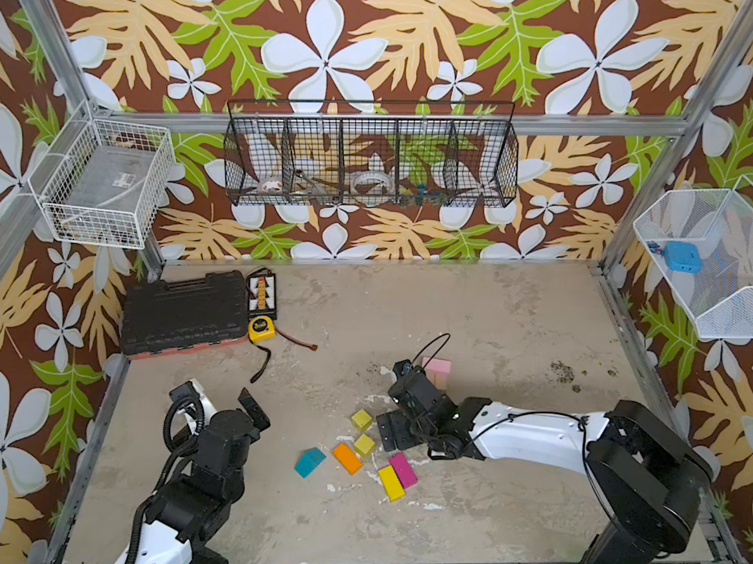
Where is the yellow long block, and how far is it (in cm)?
(392, 483), 86.6 cm
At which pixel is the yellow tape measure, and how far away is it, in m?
(261, 328), 1.066 m
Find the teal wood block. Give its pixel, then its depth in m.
(311, 460), 0.881 m
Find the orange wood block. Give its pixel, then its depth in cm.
(341, 451), 90.2 cm
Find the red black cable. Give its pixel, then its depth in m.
(313, 346), 1.066 m
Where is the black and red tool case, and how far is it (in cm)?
(158, 315), 106.5 cm
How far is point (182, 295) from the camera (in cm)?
110.8
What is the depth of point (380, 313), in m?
1.127
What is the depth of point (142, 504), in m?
0.583
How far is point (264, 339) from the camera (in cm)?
107.0
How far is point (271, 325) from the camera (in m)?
1.071
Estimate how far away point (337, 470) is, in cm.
89.1
